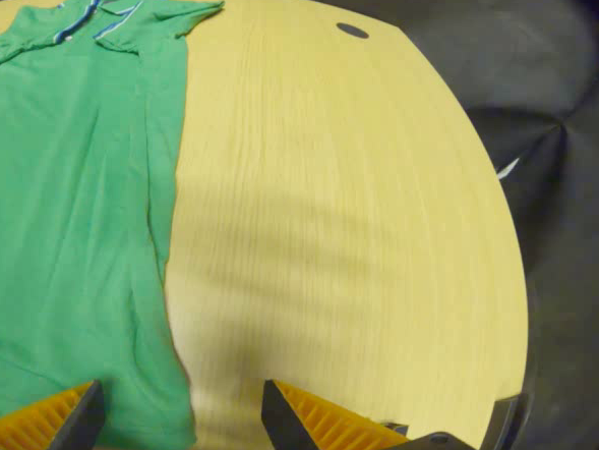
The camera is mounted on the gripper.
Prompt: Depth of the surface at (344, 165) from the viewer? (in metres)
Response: 0.255 m.

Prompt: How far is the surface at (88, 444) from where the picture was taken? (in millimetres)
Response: 82 mm.

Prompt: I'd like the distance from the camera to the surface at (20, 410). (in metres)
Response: 0.069 m.

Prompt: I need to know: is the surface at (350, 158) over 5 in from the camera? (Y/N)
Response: Y.

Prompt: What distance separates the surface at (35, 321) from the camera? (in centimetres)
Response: 12.3 cm.

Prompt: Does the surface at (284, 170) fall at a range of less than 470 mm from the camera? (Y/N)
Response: Y.

